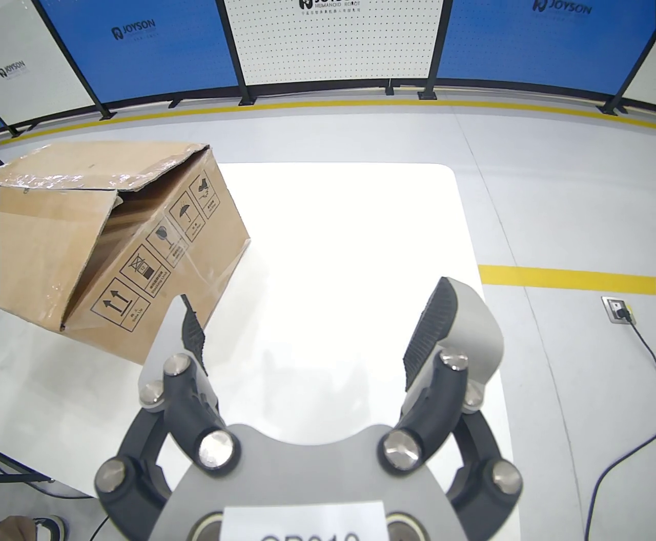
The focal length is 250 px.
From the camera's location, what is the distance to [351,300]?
0.345m

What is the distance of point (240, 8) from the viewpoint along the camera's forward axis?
155.6cm

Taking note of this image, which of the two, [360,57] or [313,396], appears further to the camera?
[360,57]

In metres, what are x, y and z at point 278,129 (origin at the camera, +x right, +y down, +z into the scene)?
(-0.300, -1.044, 1.765)

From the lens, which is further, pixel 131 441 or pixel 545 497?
pixel 545 497

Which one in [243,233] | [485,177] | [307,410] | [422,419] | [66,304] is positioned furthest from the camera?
[485,177]

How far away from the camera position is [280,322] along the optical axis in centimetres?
33.9

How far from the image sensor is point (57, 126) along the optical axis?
2125 millimetres

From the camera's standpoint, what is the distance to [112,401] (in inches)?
11.97

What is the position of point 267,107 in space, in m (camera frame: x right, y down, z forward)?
(-0.419, -1.358, 1.961)

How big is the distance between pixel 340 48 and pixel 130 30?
5.093ft

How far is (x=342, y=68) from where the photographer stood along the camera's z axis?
71.59 inches

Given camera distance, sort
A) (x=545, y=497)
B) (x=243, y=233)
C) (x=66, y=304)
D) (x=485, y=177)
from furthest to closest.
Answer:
(x=485, y=177) → (x=545, y=497) → (x=243, y=233) → (x=66, y=304)

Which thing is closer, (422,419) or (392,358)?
(422,419)

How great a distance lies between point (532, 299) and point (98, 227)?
131.0 cm

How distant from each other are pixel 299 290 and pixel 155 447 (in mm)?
289

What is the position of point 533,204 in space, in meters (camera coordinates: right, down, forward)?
(1.141, -0.369, 1.243)

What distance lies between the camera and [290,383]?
0.297 meters

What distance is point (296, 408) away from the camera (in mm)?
283

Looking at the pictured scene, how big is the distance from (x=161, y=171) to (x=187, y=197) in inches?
1.76

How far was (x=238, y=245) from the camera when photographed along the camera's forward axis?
0.380m

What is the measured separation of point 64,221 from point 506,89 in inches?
104.98

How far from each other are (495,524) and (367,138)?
73.72 inches
